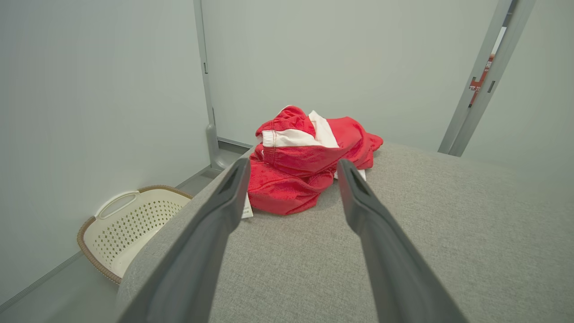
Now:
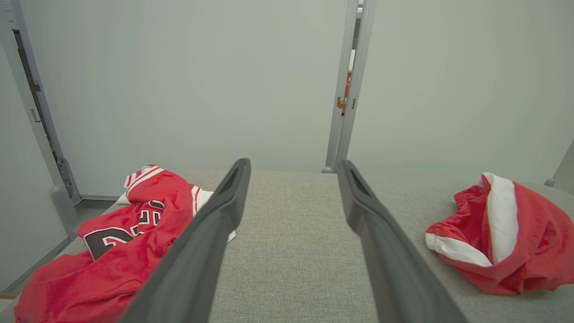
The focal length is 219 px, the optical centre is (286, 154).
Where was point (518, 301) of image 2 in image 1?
out of view
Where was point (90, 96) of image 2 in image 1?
[238, 58]
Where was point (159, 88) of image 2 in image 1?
[292, 55]
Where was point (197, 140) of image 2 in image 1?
[314, 106]
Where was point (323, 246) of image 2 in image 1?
[449, 210]
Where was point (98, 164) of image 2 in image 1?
[233, 115]
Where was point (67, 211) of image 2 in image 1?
[214, 145]
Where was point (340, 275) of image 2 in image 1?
[465, 235]
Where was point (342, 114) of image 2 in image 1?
[476, 98]
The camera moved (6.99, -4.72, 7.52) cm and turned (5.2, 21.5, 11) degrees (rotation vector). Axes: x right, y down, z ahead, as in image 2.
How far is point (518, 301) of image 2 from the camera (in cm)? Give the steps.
Same point in image 1: out of view, so can't triangulate
Depth by eye: about 23.5 cm
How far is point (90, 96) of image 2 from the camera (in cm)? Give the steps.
Same point in image 1: (238, 58)
Lens distortion: too large to triangulate
Depth by eye: about 68.0 cm
